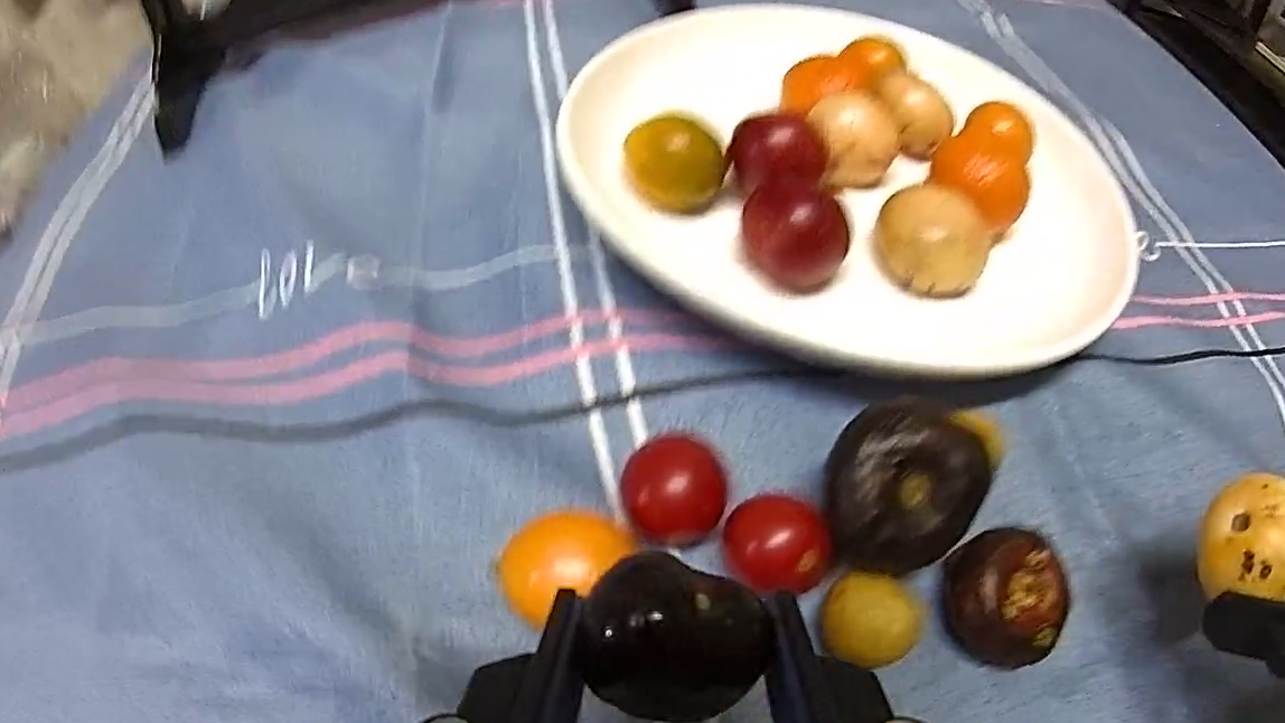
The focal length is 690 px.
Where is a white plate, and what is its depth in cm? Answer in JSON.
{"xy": [1053, 289], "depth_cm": 25.2}
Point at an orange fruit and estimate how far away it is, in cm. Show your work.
Location: (556, 552)
Endpoints: (508, 602), (603, 515)
Size in pixels = √((603 − 508)² + (602 − 515)²) = 129 px
True size ≈ 3.4 cm
Distance = focal length × true size ÷ size in pixels = 690 × 3.4 ÷ 129 = 18.2 cm
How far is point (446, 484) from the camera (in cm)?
20.6
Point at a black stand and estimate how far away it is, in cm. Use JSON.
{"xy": [196, 41], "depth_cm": 33.0}
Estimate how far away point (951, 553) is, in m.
0.193
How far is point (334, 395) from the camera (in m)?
0.222
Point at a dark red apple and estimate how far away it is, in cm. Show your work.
Location: (793, 228)
Endpoints: (744, 202), (842, 261)
Size in pixels = √((842 − 744)² + (261 − 202)²) = 114 px
True size ≈ 4.0 cm
Distance = focal length × true size ÷ size in pixels = 690 × 4.0 ÷ 114 = 24.2 cm
